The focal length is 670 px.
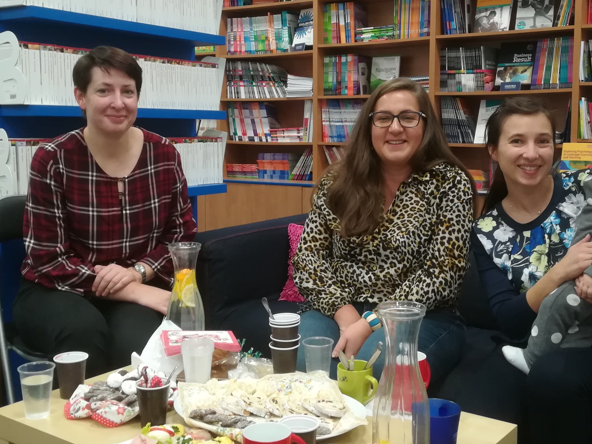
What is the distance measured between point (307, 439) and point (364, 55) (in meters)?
3.93

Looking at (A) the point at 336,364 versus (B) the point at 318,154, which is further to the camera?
(B) the point at 318,154

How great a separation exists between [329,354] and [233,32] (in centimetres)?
406

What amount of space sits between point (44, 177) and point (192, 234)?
0.51m

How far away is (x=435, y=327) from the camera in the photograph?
6.16ft

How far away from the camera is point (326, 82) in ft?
15.4

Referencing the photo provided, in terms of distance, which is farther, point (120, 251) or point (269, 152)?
point (269, 152)

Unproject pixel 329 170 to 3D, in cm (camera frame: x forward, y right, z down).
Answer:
(221, 11, -17)

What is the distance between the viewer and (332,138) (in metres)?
4.73

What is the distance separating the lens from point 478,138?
13.8ft

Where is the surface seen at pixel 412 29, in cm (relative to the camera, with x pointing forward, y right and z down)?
(428, 76, -125)

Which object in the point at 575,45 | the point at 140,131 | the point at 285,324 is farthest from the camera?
the point at 575,45

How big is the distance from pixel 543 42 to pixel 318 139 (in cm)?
165

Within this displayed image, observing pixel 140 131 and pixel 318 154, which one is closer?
pixel 140 131

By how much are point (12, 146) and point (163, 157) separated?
1.79ft

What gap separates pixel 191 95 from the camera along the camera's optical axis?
2895 mm

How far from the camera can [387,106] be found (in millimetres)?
2009

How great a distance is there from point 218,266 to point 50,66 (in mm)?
911

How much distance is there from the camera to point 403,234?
197cm

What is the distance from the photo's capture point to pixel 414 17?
168 inches

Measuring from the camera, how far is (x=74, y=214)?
6.91ft

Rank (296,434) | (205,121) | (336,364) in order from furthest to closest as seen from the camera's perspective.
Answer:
(205,121) → (336,364) → (296,434)

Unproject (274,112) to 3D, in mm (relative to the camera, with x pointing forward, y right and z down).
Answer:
(5122, -164, -842)
